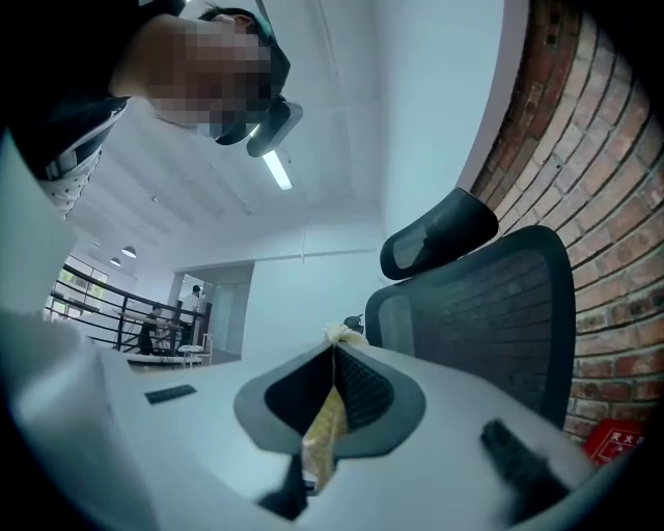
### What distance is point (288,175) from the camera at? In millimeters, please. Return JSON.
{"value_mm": 2086}

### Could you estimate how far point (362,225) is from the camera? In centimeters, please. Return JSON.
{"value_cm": 272.1}

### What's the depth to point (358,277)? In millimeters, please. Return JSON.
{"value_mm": 2408}

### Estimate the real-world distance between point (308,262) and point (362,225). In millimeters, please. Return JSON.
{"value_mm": 1157}

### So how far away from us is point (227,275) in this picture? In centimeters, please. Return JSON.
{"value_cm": 369.1}

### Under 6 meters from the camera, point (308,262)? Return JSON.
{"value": true}

